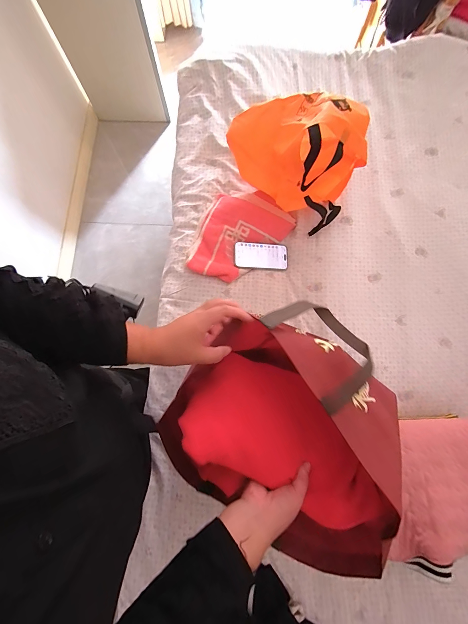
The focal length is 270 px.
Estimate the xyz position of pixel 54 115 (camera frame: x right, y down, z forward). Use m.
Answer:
(-0.830, -0.908, 1.252)

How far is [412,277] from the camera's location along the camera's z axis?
30.20 inches

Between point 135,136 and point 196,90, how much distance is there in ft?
2.819

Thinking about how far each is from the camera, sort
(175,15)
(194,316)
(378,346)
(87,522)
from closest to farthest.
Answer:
(87,522), (194,316), (378,346), (175,15)

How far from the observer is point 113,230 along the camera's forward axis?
1.394 m

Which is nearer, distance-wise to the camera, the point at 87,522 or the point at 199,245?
the point at 87,522

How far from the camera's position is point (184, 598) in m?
0.301

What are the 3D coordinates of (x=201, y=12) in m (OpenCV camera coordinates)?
(-0.195, -1.791, 1.618)

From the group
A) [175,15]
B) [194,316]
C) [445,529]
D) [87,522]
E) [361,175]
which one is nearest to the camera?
[87,522]

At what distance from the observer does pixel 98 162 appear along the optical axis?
5.068 ft

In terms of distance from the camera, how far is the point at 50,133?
1219 millimetres

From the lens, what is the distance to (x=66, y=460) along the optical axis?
0.210 meters

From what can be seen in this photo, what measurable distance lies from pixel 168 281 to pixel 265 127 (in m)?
0.459

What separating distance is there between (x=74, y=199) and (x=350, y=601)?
5.800ft

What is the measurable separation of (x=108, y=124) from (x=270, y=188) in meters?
1.449

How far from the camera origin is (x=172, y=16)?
5.193 feet

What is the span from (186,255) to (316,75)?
2.505ft

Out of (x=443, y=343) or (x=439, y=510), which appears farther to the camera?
(x=443, y=343)

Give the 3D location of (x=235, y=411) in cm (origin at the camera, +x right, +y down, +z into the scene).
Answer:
(0.3, 16.2, 44.2)

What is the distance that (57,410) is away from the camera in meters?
0.218

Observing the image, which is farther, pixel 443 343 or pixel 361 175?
pixel 361 175

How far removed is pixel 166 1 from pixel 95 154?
0.936m

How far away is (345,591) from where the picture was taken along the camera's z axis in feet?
1.973
